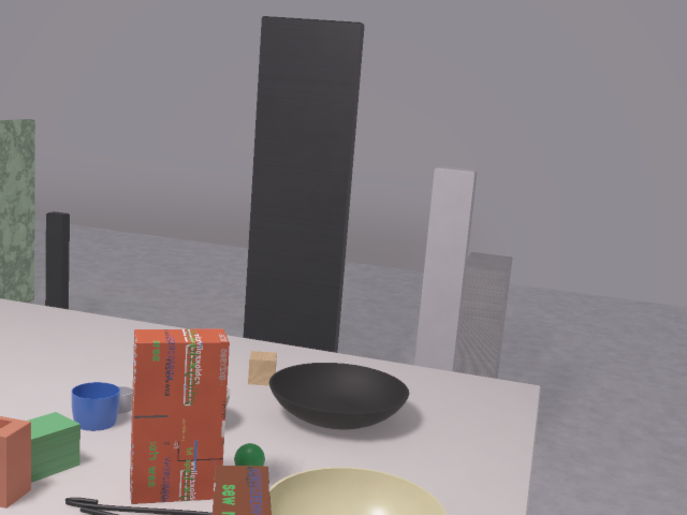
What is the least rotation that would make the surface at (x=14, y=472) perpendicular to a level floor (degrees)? 0
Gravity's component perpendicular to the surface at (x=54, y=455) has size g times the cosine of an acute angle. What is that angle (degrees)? 90
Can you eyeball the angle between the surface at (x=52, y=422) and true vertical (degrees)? 90
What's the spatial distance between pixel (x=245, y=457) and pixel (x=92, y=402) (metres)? 0.217
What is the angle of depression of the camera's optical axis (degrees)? 12
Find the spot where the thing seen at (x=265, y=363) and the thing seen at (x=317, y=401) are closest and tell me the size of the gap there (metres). 0.039
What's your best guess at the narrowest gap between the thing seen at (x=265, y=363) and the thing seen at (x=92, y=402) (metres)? 0.216
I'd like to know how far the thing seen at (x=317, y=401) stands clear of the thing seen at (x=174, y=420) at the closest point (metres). 0.152
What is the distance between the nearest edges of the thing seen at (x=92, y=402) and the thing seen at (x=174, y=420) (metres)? 0.143
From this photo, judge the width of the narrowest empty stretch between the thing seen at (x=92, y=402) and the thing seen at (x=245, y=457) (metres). 0.184
